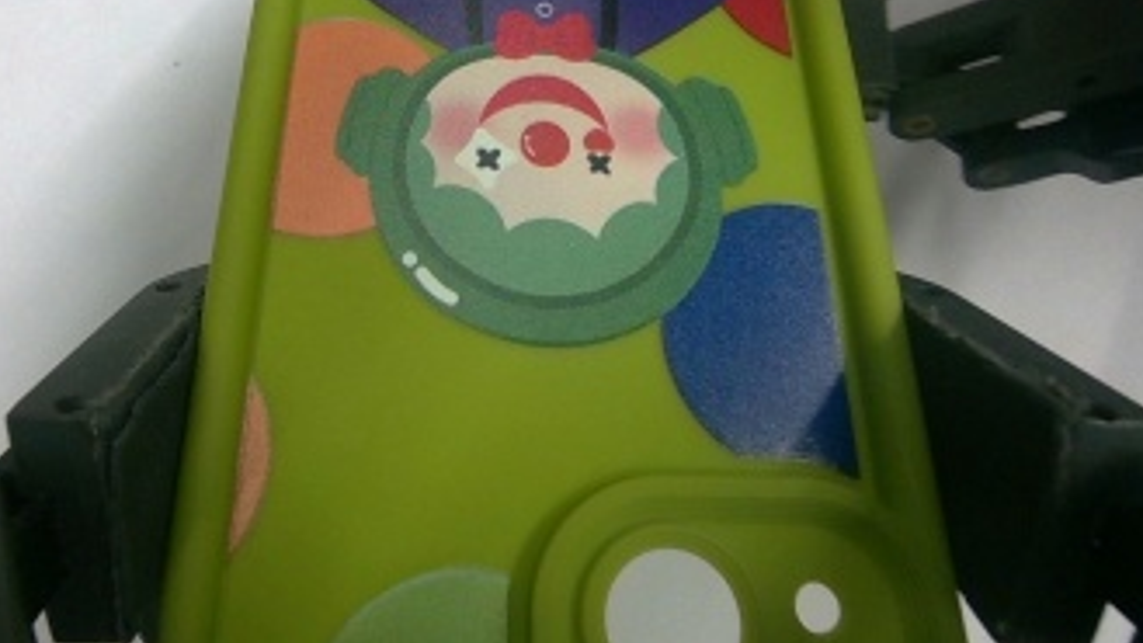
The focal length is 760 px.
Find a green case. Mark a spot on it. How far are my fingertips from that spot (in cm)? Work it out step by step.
Where the fingertips would meet: pixel (533, 307), depth ~ 11.4 cm
Green case: pixel (557, 457), depth ~ 7.1 cm
Forward = object depth - fingertip depth = 7.1 - 11.4 = -4.3 cm
Right of the fingertips ~ -0.1 cm
Down from the fingertips ~ 1.1 cm
Total distance = sqrt(forward**2 + right**2 + down**2) = sqrt((-4.3)**2 + (-0.1)**2 + 1.1**2) = 4.4 cm
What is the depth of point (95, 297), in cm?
15.9
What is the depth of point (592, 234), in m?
0.078
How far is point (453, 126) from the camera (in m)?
0.082
